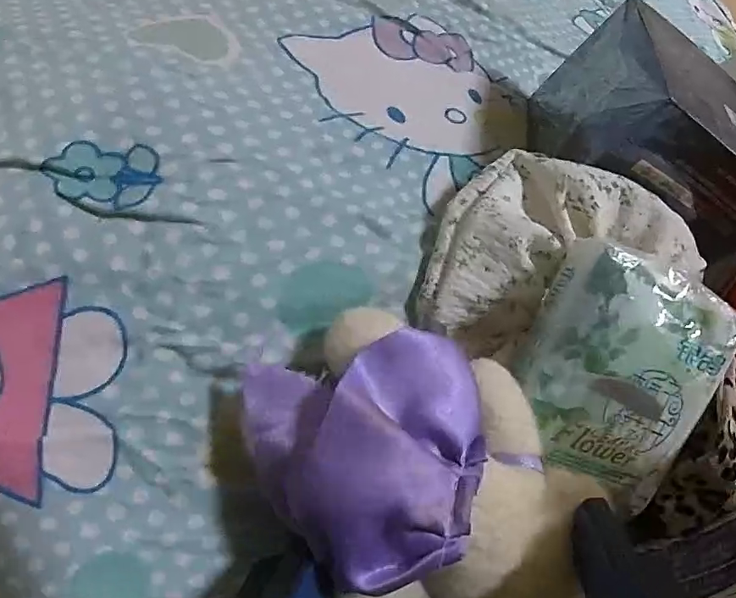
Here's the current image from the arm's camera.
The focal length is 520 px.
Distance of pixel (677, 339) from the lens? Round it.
12cm
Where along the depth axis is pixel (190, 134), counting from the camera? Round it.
12cm
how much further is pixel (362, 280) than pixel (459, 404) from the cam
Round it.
3cm
